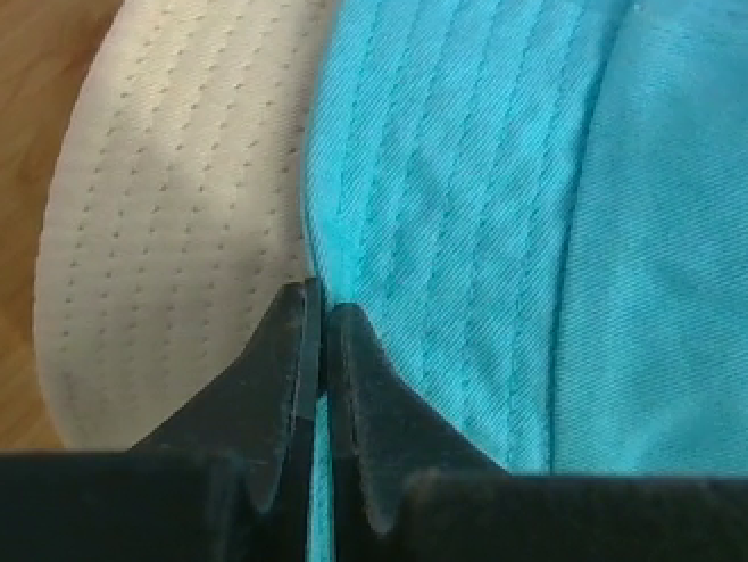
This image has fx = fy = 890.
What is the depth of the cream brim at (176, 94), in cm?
15.2
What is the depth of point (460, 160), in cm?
15.1
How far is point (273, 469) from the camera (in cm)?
7.6
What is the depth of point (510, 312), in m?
0.145
